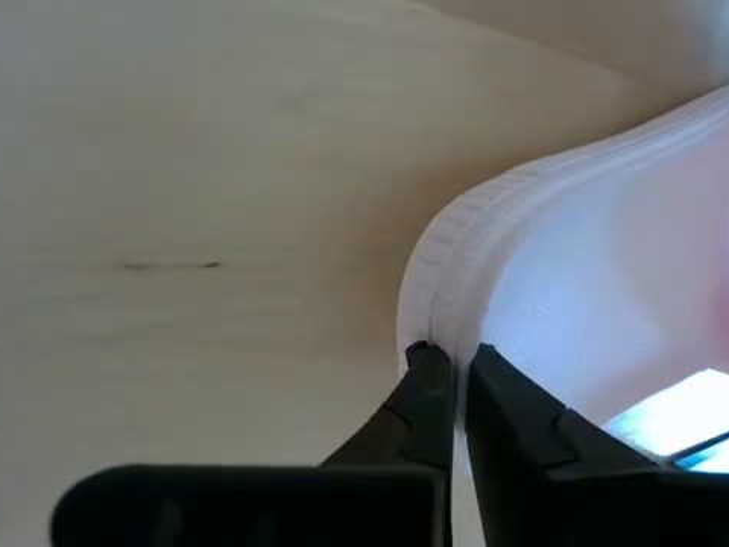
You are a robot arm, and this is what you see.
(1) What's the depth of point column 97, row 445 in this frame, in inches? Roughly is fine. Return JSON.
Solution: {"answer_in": 5}
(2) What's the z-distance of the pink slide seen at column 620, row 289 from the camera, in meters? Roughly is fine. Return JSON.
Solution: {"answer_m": 0.18}
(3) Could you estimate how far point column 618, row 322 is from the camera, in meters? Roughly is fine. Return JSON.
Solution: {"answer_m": 0.18}
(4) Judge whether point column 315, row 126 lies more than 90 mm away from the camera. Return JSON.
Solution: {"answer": true}
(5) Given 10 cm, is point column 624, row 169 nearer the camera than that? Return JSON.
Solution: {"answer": false}
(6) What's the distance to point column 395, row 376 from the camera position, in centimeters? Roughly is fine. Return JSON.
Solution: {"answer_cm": 16}
